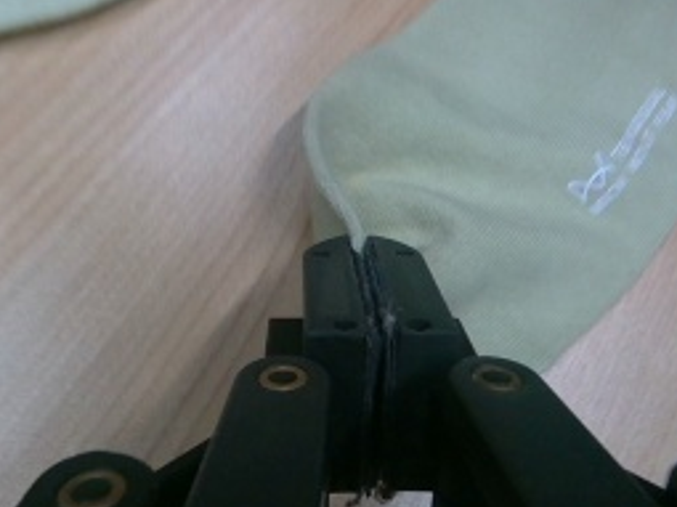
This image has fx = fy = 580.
Depth estimate for the spot at pixel (643, 394), please. Give it in cm.
=> 12.1 cm
Say whether the spot at pixel (471, 479) sits closer to the lens than the spot at pixel (282, 266) does. Answer yes or no.
=> yes
what depth is the sock at pixel (537, 149) at
Give it in cm.
=> 13.6 cm
does the spot at pixel (619, 317) sit closer to the lens than the spot at pixel (306, 290) does
Answer yes or no.
=> no
What is the depth value of the spot at pixel (73, 378)? Give it in cm.
=> 10.5 cm
How far does the spot at pixel (147, 211) lie from the point of view of this shot? Give it in cm.
=> 11.9 cm
